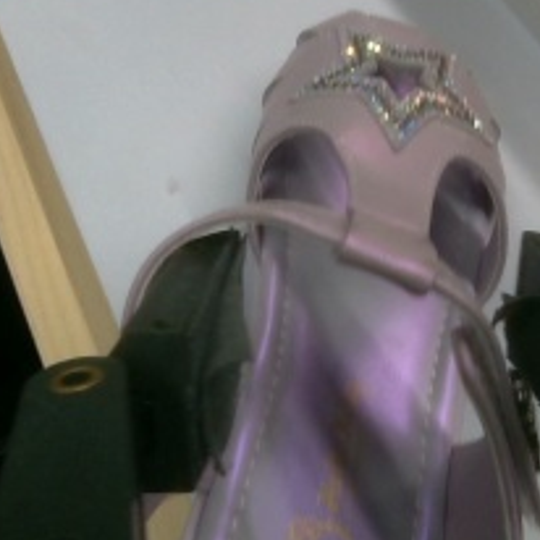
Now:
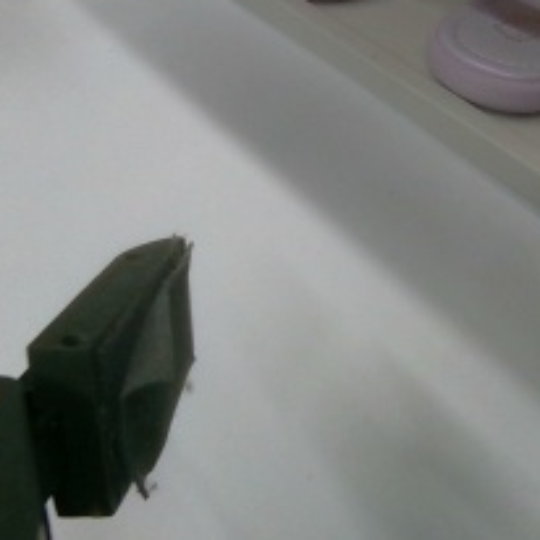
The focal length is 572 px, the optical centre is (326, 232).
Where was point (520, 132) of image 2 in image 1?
out of view
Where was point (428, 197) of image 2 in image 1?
[525, 81]
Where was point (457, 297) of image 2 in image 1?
[534, 155]
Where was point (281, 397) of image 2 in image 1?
hidden
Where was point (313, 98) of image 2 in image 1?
out of view
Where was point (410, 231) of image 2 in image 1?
[507, 100]
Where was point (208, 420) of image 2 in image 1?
hidden
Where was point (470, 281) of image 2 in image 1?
out of view
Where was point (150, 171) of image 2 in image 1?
out of view
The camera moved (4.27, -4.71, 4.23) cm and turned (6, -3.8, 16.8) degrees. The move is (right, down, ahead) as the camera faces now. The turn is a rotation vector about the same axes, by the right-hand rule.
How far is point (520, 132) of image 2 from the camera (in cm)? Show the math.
Match in image 1: out of view, so can't triangulate
Depth ~ 18.5 cm
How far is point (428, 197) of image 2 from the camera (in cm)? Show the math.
Match in image 1: (525, 81)
Lens distortion: small
Corrected for the turn = (525, 81) rotated by (-6, 3.8, -16.8) degrees = (518, 84)
Disparity in y = 84 - 197 = -113 px
Pixels from centre = 84 - 232 = -148 px
Depth = (focal length * move down - pixels from centre * move ahead) / disparity = (572 * (-4.71) - (-148) * 4.23) / (-113) = (-2694.12 - (-626.04)) / (-113) = -2068.08 / (-113) = 18.3 cm
